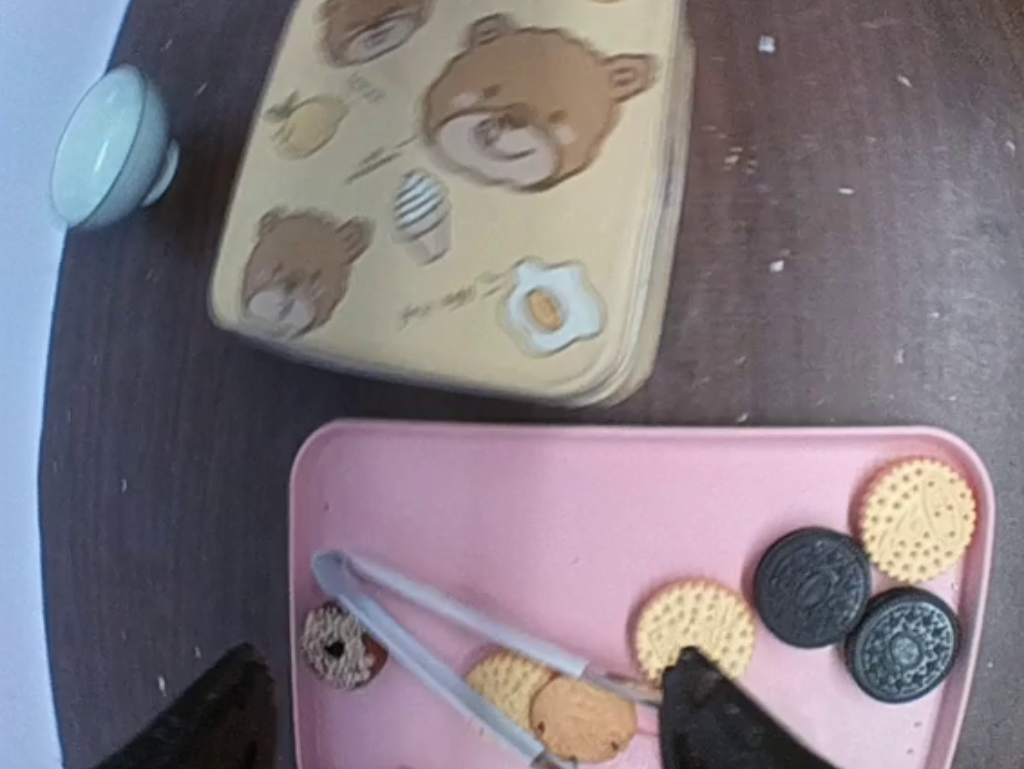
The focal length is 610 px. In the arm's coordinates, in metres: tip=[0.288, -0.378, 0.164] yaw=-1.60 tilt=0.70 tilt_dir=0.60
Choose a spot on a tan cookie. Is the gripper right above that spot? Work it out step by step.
Tan cookie: at (918, 520)
Where the gripper would land: (636, 546)
Gap right in the image ≈ 0.111 m
Gap up in the image ≈ 0.009 m
Image right, in the arm's axes = (cos(yaw), sin(yaw)) = (cos(-1.60), sin(-1.60)) = (-0.029, -1.000)
Image up, in the arm's axes = (-sin(yaw), cos(yaw)) = (1.000, -0.029)
Move = gap right × image right + gap up × image up = 0.111 × (-0.029, -1.000) + 0.009 × (1.000, -0.029) = (0.006, -0.111) m
Target = tip + move = (0.288, -0.378) + (0.006, -0.111) = (0.294, -0.489) m
Length of the move = √(0.006² + (-0.111)²) = 0.111 m
Lined up (within 0.02 m)? 0.111 ≥ 0.02, so no
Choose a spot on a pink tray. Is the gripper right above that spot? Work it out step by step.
Pink tray: at (550, 529)
Where the gripper would land: (636, 546)
Gap right in the image ≈ -0.036 m
Gap up in the image ≈ 0.006 m
Image right, in the arm's axes = (cos(yaw), sin(yaw)) = (cos(-1.60), sin(-1.60)) = (-0.029, -1.000)
Image up, in the arm's axes = (-sin(yaw), cos(yaw)) = (1.000, -0.029)
Move = gap right × image right + gap up × image up = -0.036 × (-0.029, -1.000) + 0.006 × (1.000, -0.029) = (0.007, 0.036) m
Target = tip + move = (0.288, -0.378) + (0.007, 0.036) = (0.295, -0.342) m
Length of the move = √(0.007² + 0.036²) = 0.037 m
Lined up (within 0.02 m)? 0.037 ≥ 0.02, so no
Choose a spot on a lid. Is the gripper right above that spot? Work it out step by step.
Lid: at (451, 185)
Where the gripper would land: (636, 546)
Gap right in the image ≈ -0.052 m
Gap up in the image ≈ 0.132 m
Image right, in the arm's axes = (cos(yaw), sin(yaw)) = (cos(-1.60), sin(-1.60)) = (-0.029, -1.000)
Image up, in the arm's axes = (-sin(yaw), cos(yaw)) = (1.000, -0.029)
Move = gap right × image right + gap up × image up = -0.052 × (-0.029, -1.000) + 0.132 × (1.000, -0.029) = (0.134, 0.048) m
Target = tip + move = (0.288, -0.378) + (0.134, 0.048) = (0.422, -0.330) m
Length of the move = √(0.134² + 0.048²) = 0.142 m
Lined up (within 0.02 m)? 0.142 ≥ 0.02, so no
